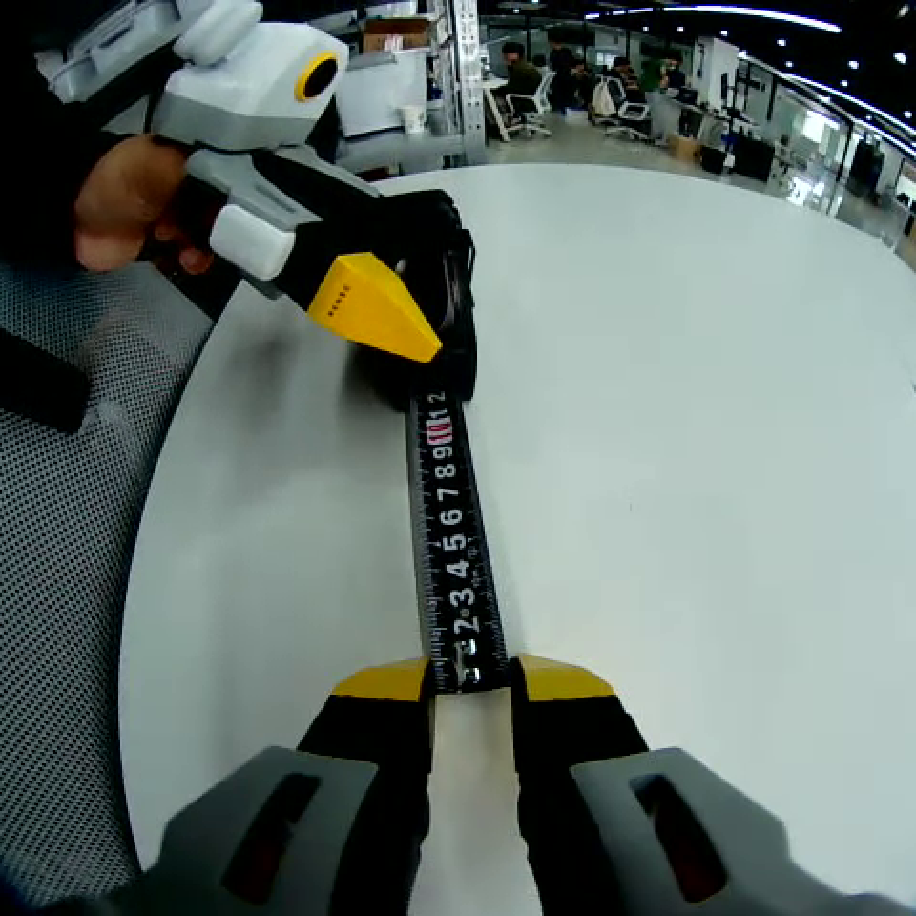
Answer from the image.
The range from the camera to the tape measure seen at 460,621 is 12.2 cm.
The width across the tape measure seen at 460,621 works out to 2.5 cm.
